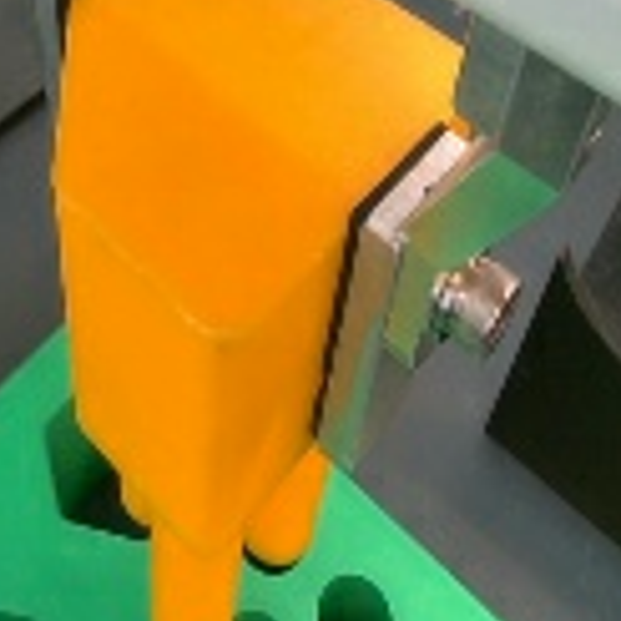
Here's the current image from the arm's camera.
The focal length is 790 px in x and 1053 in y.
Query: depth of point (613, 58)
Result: Maybe 7.5 cm.
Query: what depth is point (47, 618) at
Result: Somewhere near 21.5 cm.
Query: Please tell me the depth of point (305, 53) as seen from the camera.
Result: It's roughly 13.4 cm from the lens.
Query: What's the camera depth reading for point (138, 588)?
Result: Somewhere near 22.6 cm.
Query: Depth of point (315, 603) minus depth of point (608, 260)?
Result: Estimated -14.5 cm.
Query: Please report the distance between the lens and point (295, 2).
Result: Close to 14.2 cm.
